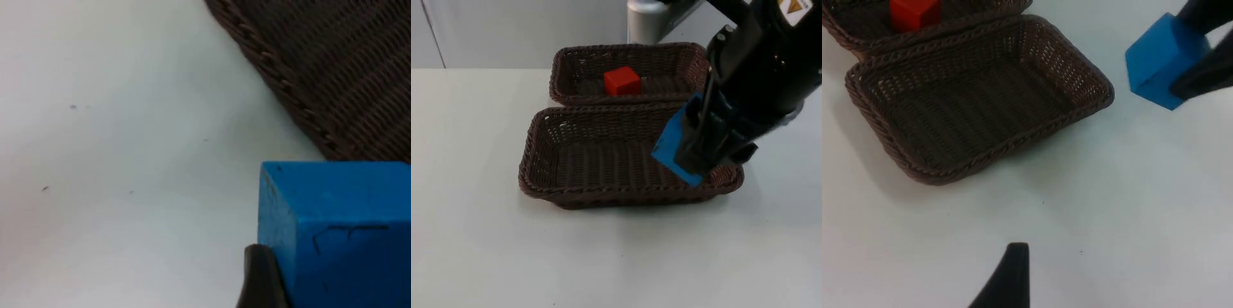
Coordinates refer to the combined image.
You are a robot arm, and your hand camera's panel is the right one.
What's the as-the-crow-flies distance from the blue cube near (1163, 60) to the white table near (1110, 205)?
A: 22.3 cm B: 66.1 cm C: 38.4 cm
A
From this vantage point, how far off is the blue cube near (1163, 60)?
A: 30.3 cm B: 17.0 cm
A
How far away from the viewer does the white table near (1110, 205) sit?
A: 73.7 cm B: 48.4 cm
B
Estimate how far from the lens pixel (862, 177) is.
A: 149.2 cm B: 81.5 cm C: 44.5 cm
C
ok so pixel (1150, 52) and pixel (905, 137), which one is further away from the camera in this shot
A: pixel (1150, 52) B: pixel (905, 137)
B
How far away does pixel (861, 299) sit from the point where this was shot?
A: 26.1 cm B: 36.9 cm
B
